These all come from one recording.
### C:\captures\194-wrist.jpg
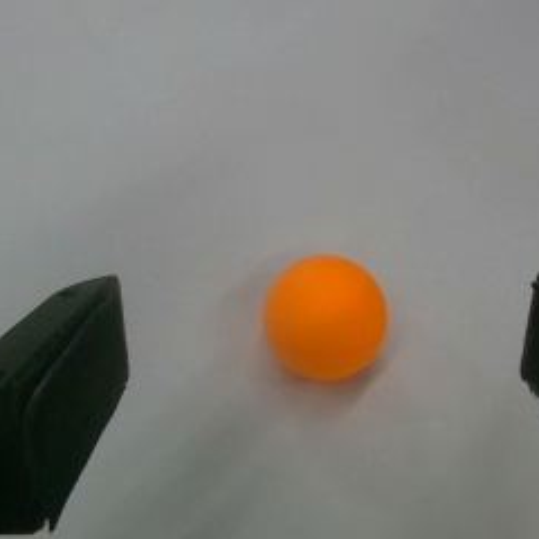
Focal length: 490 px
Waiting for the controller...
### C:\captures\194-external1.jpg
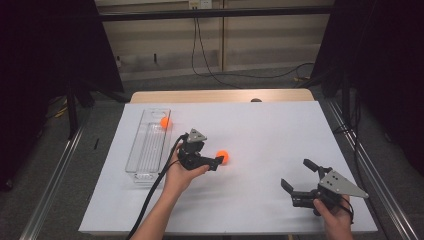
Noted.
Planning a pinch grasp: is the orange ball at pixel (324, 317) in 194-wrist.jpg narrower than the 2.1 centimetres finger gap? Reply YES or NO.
NO
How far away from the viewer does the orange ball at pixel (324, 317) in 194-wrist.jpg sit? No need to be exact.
The estimated depth of the orange ball at pixel (324, 317) in 194-wrist.jpg from the camera is 14 centimetres.
